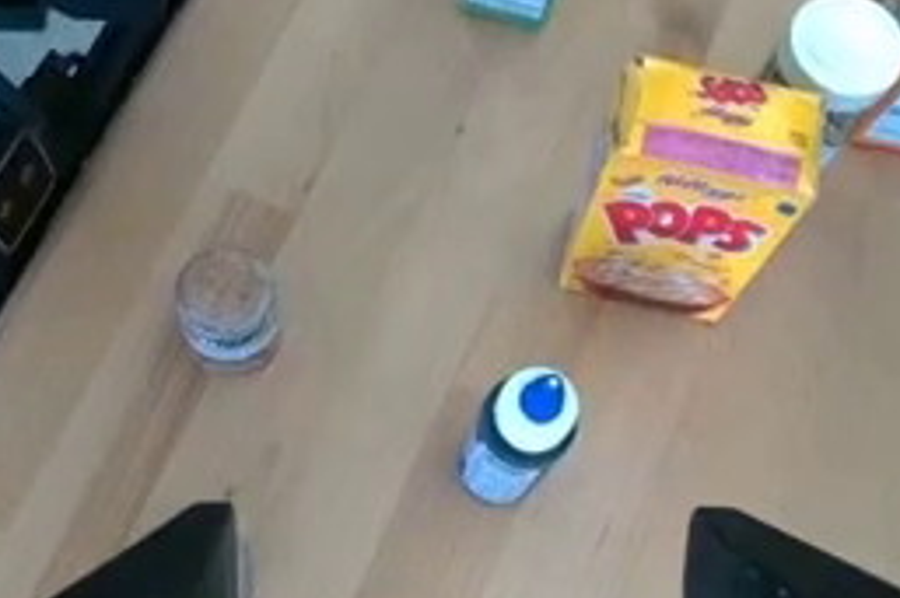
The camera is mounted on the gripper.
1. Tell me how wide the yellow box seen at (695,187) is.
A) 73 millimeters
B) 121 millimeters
A
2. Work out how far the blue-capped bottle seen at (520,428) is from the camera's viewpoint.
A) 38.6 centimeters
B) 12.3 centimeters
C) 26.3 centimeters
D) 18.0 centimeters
A
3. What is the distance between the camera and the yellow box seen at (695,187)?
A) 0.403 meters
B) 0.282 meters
A
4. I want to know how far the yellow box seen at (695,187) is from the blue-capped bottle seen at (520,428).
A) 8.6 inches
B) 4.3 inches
B
